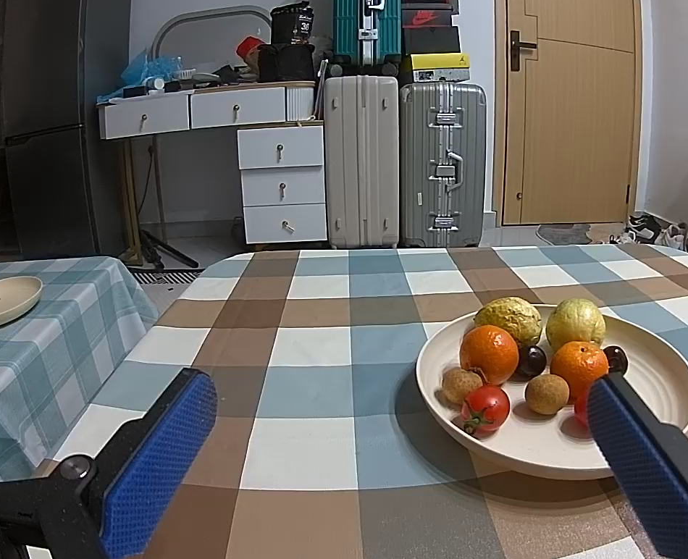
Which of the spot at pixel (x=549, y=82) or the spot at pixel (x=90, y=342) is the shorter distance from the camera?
It looks like the spot at pixel (x=90, y=342) is nearer.
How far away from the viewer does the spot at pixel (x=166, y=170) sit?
217.3 cm.
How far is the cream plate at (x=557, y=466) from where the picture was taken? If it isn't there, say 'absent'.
Approximately 18.8 cm.
